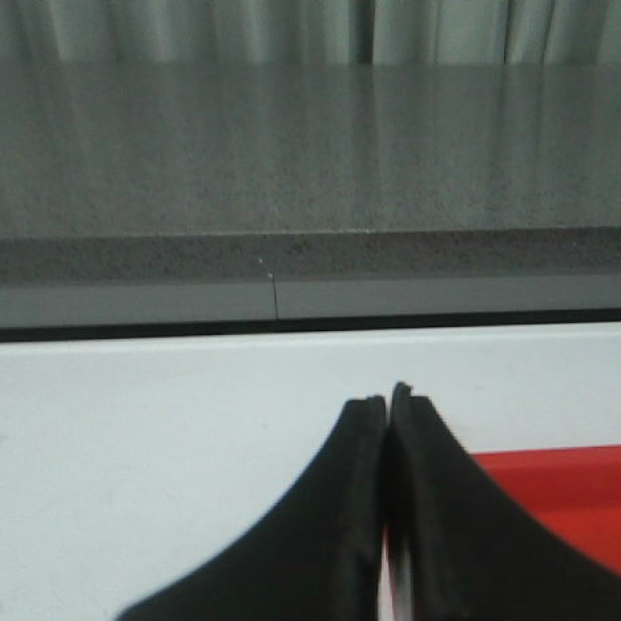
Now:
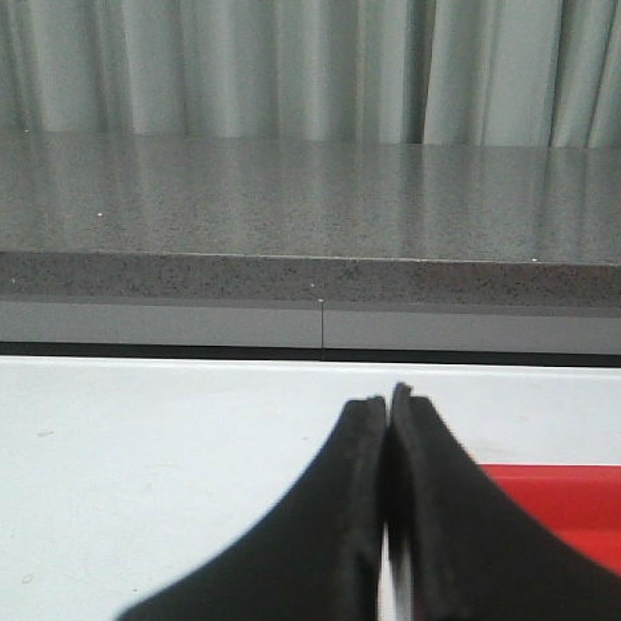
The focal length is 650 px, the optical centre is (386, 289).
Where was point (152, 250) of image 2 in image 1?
[87, 233]
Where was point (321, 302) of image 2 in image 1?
[270, 276]
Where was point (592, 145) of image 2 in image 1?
[548, 60]
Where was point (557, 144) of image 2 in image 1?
[513, 60]
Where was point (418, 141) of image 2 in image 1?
[367, 60]
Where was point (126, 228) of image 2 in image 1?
[58, 202]
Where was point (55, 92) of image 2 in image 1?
out of view
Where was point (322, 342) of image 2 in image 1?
[274, 314]
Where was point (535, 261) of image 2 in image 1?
[486, 226]
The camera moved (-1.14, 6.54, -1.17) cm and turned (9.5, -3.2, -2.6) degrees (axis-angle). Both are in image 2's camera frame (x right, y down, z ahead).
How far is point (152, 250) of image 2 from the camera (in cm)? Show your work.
Same point in image 1: (87, 233)
Lens distortion: small
With the camera's turn undone = (87, 233) rotated by (-9.5, 3.2, 2.6) degrees = (131, 329)
Parallax in y = 329 - 250 = 79 px
Pixels from centre = 329 - 289 = 40 px
Depth = (focal length * move down - pixels from centre * move ahead) / parallax = (650 * 6.54 - 40 * (-1.17)) / 79 = (4251 - (-46.8)) / 79 = 4297.8 / 79 = 54.4 cm
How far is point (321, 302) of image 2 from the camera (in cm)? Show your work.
Same point in image 1: (270, 276)
Lens distortion: small
With the camera's turn undone = (270, 276) rotated by (-9.5, 3.2, 2.6) degrees = (304, 380)
Parallax in y = 380 - 302 = 78 px
Pixels from centre = 380 - 289 = 91 px
Depth = (focal length * move down - pixels from centre * move ahead) / parallax = (650 * 6.54 - 91 * (-1.17)) / 78 = (4251 - (-106.47)) / 78 = 4357.47 / 78 = 55.9 cm
